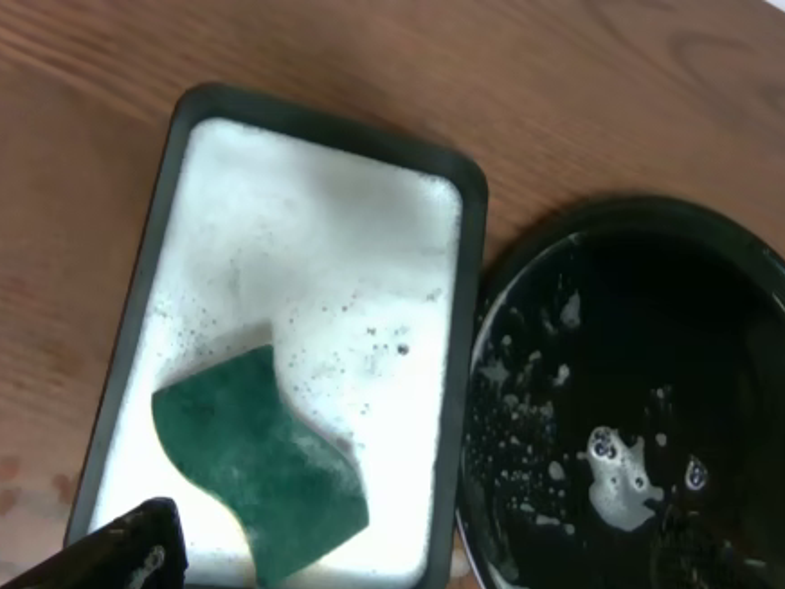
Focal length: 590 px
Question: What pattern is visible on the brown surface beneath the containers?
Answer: Wood grain

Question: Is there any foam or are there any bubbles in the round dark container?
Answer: Yes, white foam and bubbles

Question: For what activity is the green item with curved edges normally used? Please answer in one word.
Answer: Cleaning

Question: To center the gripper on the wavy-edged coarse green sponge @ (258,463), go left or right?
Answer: left

